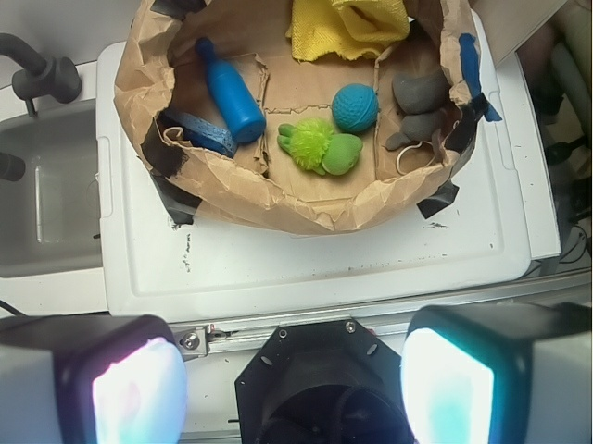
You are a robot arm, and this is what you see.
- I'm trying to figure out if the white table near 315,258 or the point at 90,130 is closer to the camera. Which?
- the white table near 315,258
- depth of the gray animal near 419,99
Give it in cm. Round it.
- ~26 cm
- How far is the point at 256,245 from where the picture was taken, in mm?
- ~288 mm
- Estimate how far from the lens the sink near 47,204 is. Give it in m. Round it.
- ~0.38 m
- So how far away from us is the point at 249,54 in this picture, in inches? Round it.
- ~12 in
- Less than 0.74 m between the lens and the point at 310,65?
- yep
